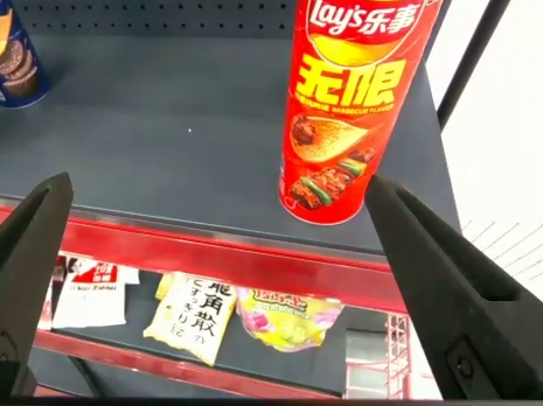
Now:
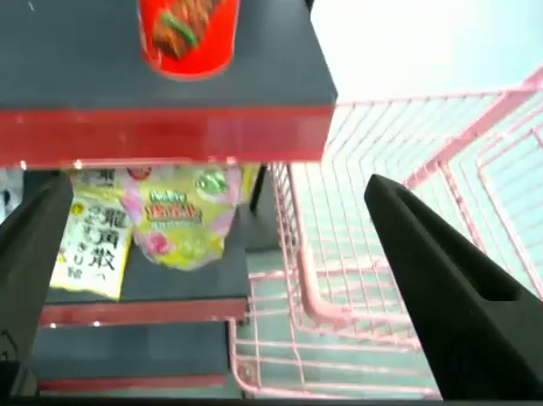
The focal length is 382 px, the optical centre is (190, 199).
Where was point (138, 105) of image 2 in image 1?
[269, 243]
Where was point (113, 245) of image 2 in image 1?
[216, 311]
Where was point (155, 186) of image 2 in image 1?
hidden
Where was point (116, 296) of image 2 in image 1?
[211, 361]
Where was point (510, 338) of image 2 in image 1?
on the gripper
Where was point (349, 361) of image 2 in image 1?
out of view
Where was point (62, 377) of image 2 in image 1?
out of view
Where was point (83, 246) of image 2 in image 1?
[189, 307]
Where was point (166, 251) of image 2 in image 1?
[265, 329]
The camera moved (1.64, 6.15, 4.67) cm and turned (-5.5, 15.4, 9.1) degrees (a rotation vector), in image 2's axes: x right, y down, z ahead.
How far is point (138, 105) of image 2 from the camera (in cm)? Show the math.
Match in image 1: (269, 243)
Lens distortion: small
Corrected for the turn = (269, 243) rotated by (5.5, -15.4, -9.1) degrees = (168, 201)
Disparity in y = 201 - 105 = 96 px
Pixels from centre = 201 - 199 = 2 px
Depth = (focal length * move down - pixels from centre * move ahead) / disparity = (382 * 6.15 - 2 * 4.67) / 96 = (2349.3 - 9.34) / 96 = 2339.96 / 96 = 24.4 cm
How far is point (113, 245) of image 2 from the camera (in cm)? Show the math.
Match in image 1: (216, 311)
Lens distortion: small
Corrected for the turn = (216, 311) rotated by (5.5, -15.4, -9.1) degrees = (128, 276)
Disparity in y = 276 - 245 = 31 px
Pixels from centre = 276 - 199 = 77 px
Depth = (focal length * move down - pixels from centre * move ahead) / disparity = (382 * 6.15 - 77 * 4.67) / 31 = (2349.3 - 359.59) / 31 = 1989.71 / 31 = 64.2 cm
